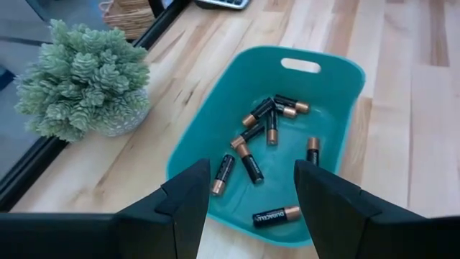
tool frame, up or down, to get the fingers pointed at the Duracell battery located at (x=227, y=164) down
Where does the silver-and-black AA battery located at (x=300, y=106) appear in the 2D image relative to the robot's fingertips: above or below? above
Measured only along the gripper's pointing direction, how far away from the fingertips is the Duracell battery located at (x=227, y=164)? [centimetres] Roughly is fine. 15 cm
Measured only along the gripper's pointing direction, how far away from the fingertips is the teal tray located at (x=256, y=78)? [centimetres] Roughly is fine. 22 cm
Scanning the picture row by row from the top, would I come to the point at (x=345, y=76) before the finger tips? yes
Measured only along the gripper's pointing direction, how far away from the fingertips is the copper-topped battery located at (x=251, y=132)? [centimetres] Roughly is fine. 18 cm
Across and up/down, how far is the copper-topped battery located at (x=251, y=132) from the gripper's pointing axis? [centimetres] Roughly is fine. right: 1 cm / down: 5 cm
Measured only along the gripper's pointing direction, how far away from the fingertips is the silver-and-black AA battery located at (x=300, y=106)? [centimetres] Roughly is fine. 20 cm
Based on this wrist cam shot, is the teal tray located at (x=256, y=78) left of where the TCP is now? no
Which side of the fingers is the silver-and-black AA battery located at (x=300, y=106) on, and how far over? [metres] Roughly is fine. right: 0.08 m
